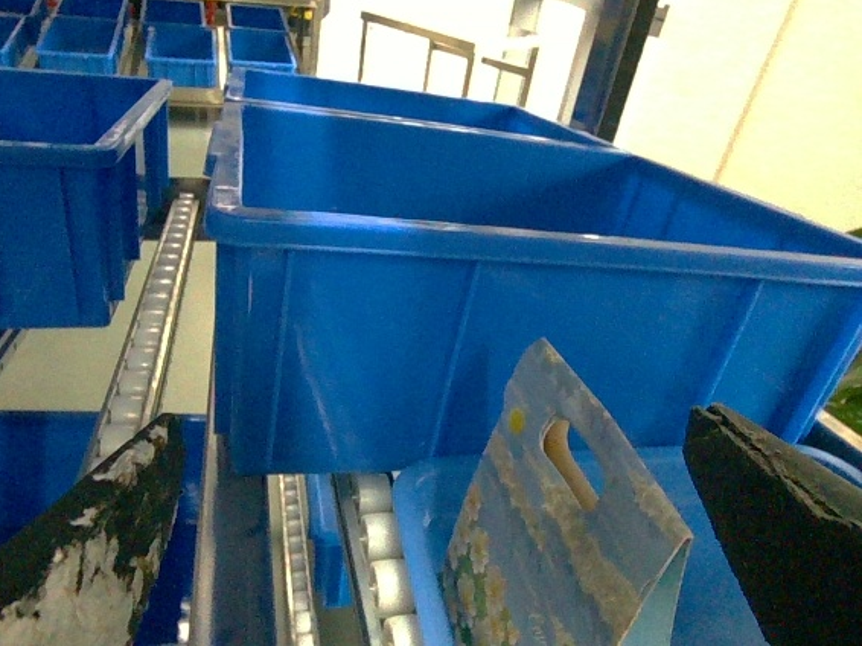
Operator: Work out how far the gripper fingertips are from the flower gift bag. Round it.
Robot: 0.17m
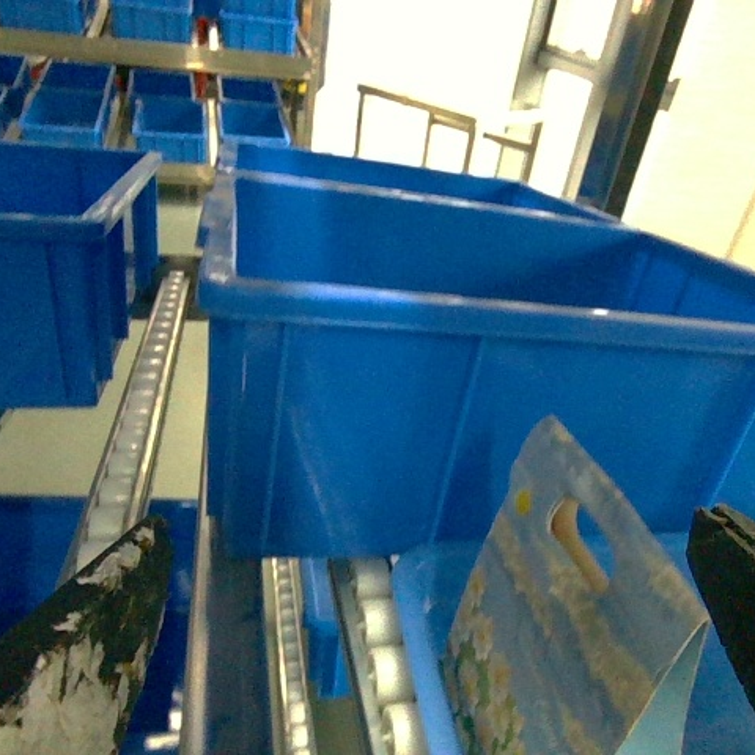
Operator: Work out how far the gripper fingertips are from the large blue bin located at (397,338). Round it.
Robot: 0.21m
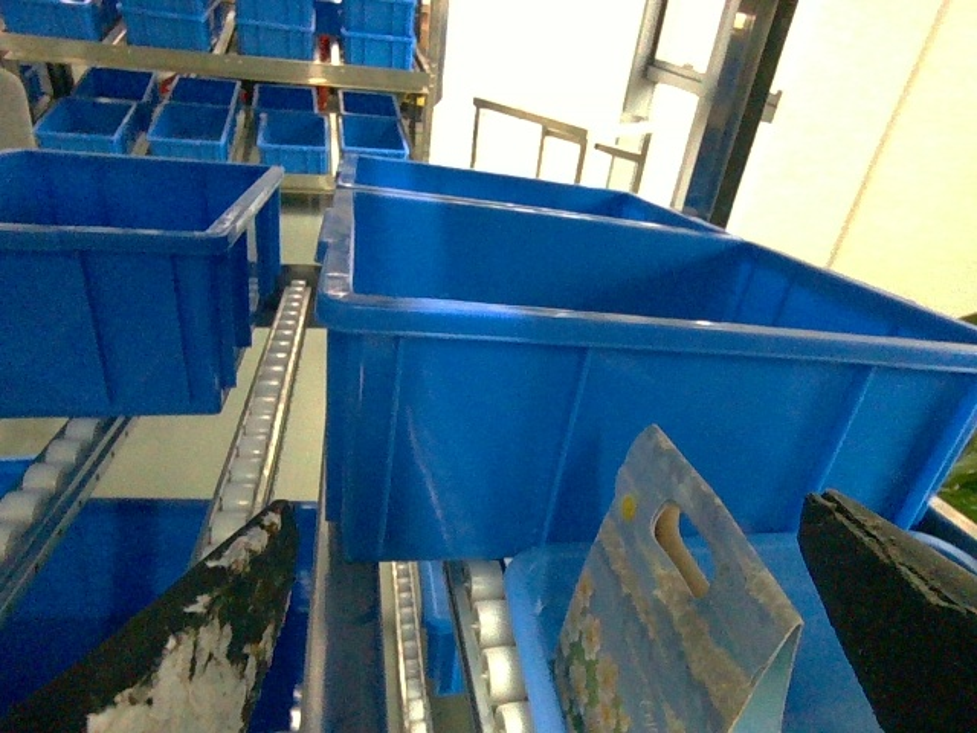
Operator: Work out how far the gripper fingertips are from the large blue bin located at (510,342). Round it.
Robot: 0.21m
